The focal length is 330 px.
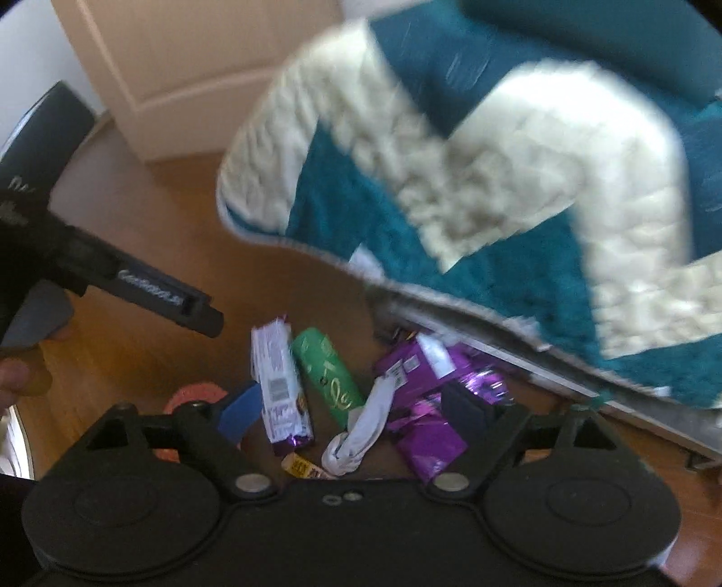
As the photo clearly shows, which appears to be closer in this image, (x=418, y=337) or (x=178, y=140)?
(x=418, y=337)

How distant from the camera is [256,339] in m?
0.451

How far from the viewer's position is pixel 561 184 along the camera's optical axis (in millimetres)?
121

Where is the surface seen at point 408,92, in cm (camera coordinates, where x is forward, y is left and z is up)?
(13.1, -2.5, 9.8)

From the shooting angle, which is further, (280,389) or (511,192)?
(280,389)

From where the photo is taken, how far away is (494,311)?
0.234m

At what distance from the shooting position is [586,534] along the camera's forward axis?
0.115 ft

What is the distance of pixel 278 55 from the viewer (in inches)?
21.11

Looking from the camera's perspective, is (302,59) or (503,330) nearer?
(302,59)

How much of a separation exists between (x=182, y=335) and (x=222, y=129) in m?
0.545

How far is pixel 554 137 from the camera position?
4.26 inches

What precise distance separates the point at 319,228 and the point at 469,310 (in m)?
0.132

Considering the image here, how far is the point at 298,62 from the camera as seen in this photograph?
5.81 inches

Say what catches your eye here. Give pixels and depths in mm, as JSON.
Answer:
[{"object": "small yellow wrapper", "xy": [302, 467], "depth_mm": 386}, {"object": "door", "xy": [180, 67], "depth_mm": 573}, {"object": "green packet", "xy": [326, 372], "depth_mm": 411}, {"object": "white crumpled strip", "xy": [361, 433], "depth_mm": 354}]

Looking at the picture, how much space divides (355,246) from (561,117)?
0.175 meters

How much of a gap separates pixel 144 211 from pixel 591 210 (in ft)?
3.034

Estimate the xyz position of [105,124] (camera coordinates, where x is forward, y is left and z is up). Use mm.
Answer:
(1401, 1502, 1099)

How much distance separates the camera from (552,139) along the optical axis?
0.109m
